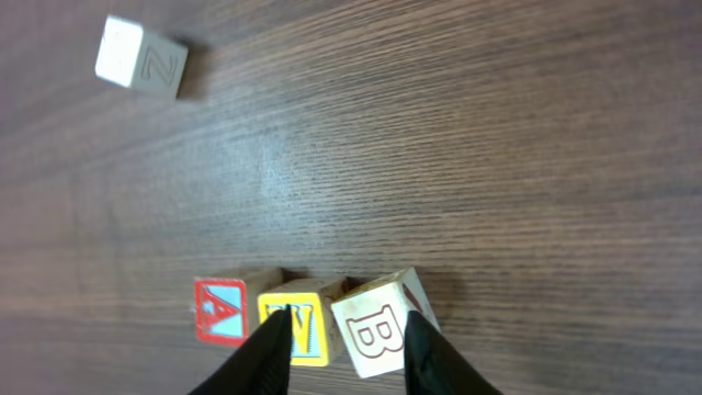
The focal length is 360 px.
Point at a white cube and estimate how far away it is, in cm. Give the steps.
Pixel: (139, 64)
Edge pixels: (133, 88), (148, 31)
Apparent size = √((148 − 133)² + (88 − 31)²) = 59 px
Physical size ≈ 2.9 cm
Depth = focal length × physical size / apparent size = 360 × 2.9 / 59 = 17.7 cm
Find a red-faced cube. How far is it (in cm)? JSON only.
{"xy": [227, 291], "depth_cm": 15.6}
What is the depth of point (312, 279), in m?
0.17
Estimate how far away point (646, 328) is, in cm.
12.4
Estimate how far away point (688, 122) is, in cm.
11.9
